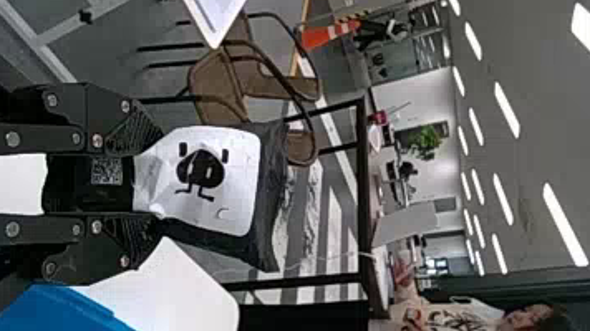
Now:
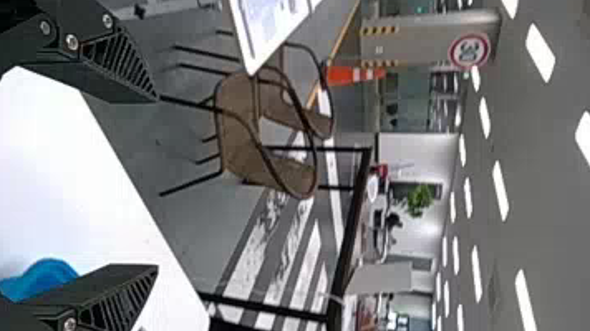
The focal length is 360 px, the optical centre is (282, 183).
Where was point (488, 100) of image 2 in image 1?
[471, 22]
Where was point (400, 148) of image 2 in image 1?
[395, 96]
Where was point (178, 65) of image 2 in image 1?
[147, 67]
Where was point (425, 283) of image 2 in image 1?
[454, 223]
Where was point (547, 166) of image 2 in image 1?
[549, 71]
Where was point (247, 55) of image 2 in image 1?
[206, 30]
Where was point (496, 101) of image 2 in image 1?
[481, 21]
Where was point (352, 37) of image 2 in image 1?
out of view
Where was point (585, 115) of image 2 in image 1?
[577, 5]
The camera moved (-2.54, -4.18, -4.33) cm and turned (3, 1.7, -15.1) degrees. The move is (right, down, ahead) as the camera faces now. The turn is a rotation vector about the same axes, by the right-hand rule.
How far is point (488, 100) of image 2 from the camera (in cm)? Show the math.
Match in image 1: (471, 22)
Lens distortion: small
Without the rotation = (471, 22) rotated by (-3, -1.7, 15.1) degrees = (486, 97)
Disparity in y = 97 - 100 = -3 px, too small to triangulate
Estimated depth ~ 742.9 cm
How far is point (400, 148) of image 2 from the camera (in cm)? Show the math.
Match in image 1: (395, 96)
Lens distortion: small
Without the rotation = (395, 96) rotated by (-3, -1.7, 15.1) degrees = (398, 147)
Disparity in x = 398 - 400 = -2 px, too small to triangulate
Estimated depth ~ 978.0 cm
